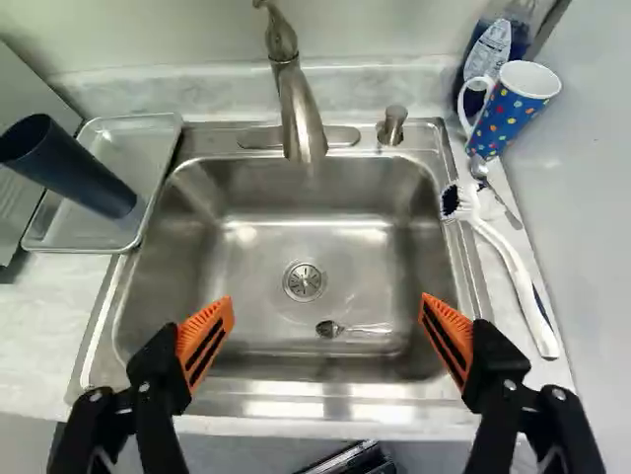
which way does the cup need to move to get to the metal tray at (x=134, y=145)? left or right?
=> left
For the cup, the stationary target, which direction must the drain be moved horizontally in the image?
=> right
Robot gripper fingers open to 70 mm: is the drain narrow enough to fit between them?
=> nope
Horizontal position check: is the faucet right or left of the metal tray at (x=134, y=145) in the image?
=> right
If the faucet stays put, does the metal tray at (x=134, y=145) need a nudge closer to the camera or farther from the camera to meet it?
=> closer
